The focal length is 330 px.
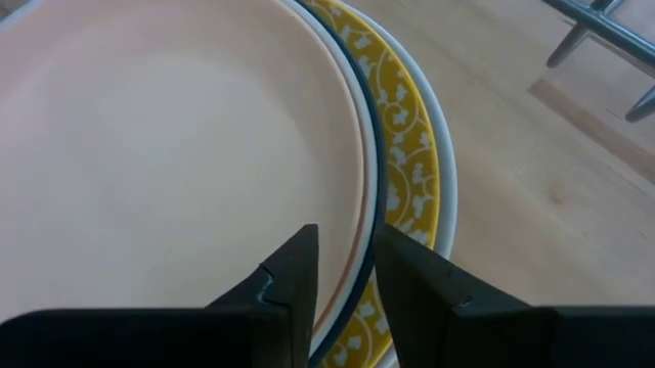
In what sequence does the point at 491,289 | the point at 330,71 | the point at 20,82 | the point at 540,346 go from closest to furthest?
the point at 540,346 → the point at 491,289 → the point at 330,71 → the point at 20,82

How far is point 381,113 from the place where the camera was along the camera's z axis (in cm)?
14.5

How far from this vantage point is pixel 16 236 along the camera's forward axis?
141 mm

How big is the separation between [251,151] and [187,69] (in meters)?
0.050

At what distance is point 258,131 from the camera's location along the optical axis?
14.2 centimetres

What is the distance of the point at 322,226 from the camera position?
4.87 inches

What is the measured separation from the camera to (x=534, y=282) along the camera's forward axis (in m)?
0.151

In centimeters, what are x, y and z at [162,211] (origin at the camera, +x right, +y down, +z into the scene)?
(-7.1, 1.3, 14.4)

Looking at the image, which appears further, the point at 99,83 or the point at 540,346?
the point at 99,83

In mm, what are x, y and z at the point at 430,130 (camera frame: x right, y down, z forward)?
(42, -21, 134)

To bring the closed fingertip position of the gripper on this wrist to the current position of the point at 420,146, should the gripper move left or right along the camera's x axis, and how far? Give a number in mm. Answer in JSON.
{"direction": "right", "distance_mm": 27}

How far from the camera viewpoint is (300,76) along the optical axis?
13.5 cm

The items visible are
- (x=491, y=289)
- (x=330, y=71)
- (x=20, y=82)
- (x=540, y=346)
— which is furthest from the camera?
(x=20, y=82)

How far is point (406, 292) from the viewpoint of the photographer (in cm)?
7.8

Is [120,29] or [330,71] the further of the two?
[120,29]

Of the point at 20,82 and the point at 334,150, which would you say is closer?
the point at 334,150

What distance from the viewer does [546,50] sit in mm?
174

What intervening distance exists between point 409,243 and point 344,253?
3.0 centimetres

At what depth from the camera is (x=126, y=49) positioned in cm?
15.1

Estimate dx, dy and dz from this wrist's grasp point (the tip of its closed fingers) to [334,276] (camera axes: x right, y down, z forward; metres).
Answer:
(-0.008, 0.013, 0.003)

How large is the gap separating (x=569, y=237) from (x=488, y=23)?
0.393 ft

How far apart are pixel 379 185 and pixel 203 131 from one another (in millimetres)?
82

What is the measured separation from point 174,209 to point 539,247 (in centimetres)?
16.6

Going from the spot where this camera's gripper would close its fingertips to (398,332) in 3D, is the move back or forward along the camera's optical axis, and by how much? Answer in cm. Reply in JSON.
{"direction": "back", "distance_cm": 2.4}

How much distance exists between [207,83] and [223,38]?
21 millimetres

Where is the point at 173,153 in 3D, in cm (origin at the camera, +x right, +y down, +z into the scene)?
(-6.8, -1.2, 14.7)

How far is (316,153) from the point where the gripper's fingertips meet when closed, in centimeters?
4.0
